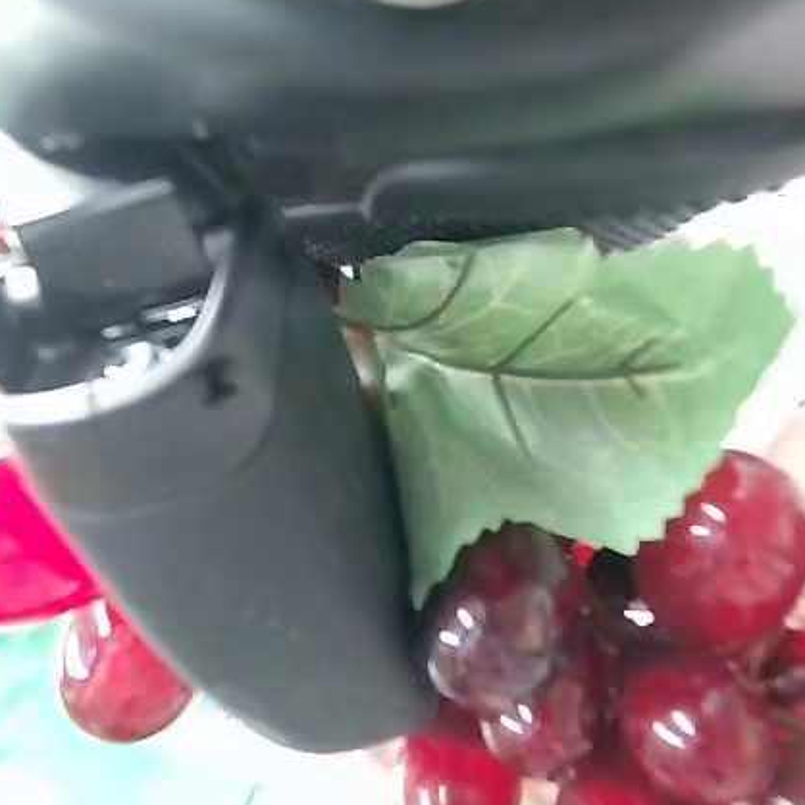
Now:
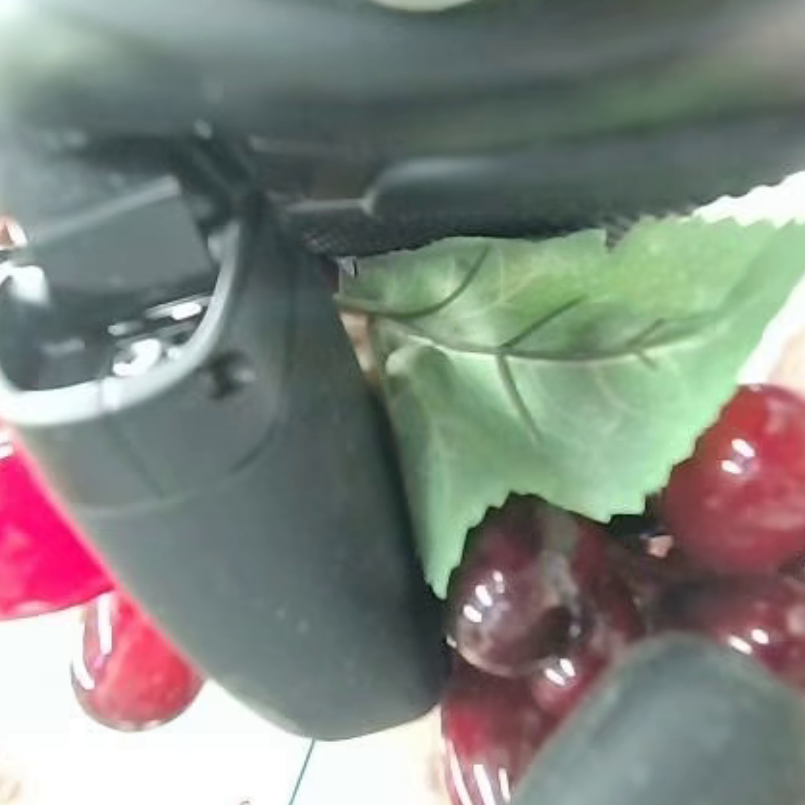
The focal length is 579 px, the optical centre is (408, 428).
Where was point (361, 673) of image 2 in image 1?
moved
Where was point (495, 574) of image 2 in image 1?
moved
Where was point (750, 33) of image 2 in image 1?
on the gripper
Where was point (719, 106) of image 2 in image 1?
on the gripper
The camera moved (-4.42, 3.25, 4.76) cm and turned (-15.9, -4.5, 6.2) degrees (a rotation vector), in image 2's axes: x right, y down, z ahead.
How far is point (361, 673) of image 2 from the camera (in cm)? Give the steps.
Match in image 1: it moved, so can't triangulate
Depth ≈ 7.3 cm
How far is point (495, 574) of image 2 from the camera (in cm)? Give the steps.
Match in image 1: it moved, so can't triangulate
Depth ≈ 6.8 cm
